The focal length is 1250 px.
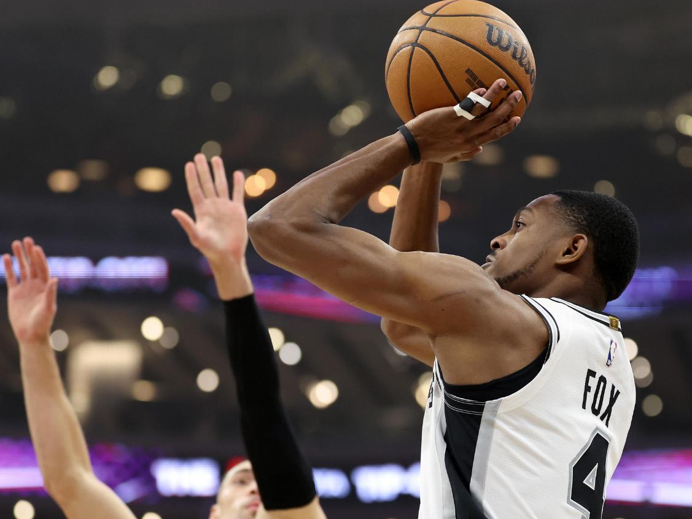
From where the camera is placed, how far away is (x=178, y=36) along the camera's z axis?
1083 inches

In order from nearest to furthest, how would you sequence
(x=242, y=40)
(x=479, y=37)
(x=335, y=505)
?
(x=479, y=37) < (x=335, y=505) < (x=242, y=40)

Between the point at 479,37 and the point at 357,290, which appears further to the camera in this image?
the point at 479,37

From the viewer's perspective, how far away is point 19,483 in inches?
895

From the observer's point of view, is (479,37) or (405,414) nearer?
(479,37)

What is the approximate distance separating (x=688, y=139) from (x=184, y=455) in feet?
40.6

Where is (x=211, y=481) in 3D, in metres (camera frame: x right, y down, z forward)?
(-2.45, 4.05, 23.01)

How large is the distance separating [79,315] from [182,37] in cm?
655

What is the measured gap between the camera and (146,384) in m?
27.0

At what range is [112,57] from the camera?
91.8ft

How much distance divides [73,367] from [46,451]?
2230cm

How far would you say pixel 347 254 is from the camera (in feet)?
9.28

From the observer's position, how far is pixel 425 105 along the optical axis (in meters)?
3.45

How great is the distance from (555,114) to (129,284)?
1061 cm

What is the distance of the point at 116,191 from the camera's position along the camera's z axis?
25.8 meters

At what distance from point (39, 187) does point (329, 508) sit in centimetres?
893

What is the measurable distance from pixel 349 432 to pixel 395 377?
9.72ft

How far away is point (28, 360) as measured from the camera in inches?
180

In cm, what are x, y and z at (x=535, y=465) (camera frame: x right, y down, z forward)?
(43, 47, 282)

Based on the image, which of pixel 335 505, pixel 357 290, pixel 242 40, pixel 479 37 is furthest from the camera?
pixel 242 40

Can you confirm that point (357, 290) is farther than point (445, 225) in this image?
No

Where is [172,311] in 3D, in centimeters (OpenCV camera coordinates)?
(-336, 102, 2454)

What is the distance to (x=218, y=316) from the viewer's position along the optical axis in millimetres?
25015
